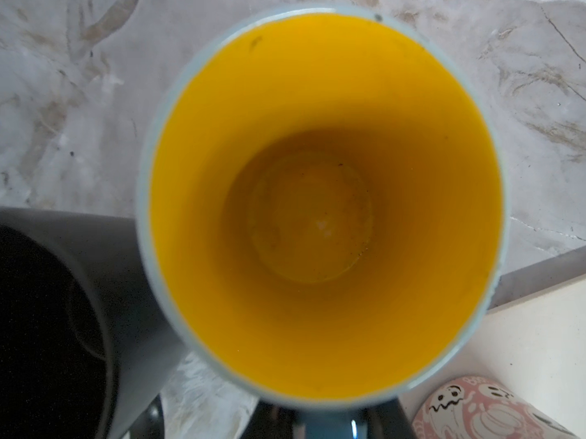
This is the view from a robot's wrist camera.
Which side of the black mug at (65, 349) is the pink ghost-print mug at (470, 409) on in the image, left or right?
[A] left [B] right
B

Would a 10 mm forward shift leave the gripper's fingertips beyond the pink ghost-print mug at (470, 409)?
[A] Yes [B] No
B

